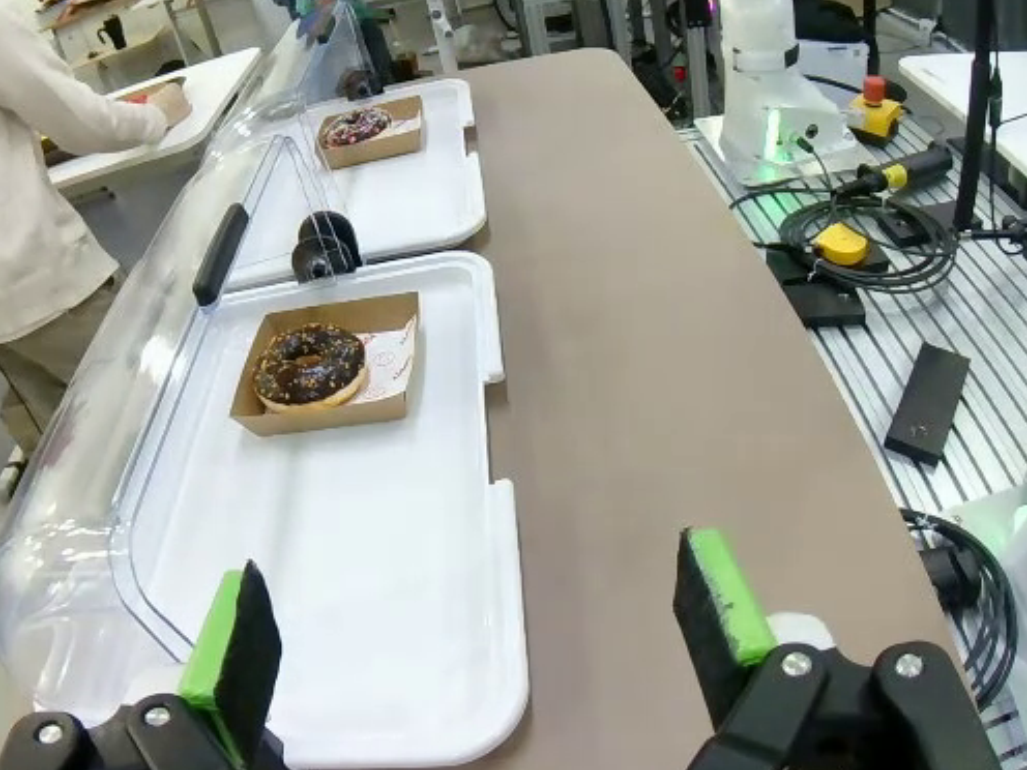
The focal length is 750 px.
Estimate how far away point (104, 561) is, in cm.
28.9
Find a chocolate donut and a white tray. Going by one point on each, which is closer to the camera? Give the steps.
Chocolate donut: pixel (311, 365), depth ≈ 59.2 cm
White tray: pixel (375, 530), depth ≈ 48.3 cm
Compare the depths: 48.3 < 59.2
Answer: white tray
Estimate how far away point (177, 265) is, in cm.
43.1
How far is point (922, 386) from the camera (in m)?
0.611
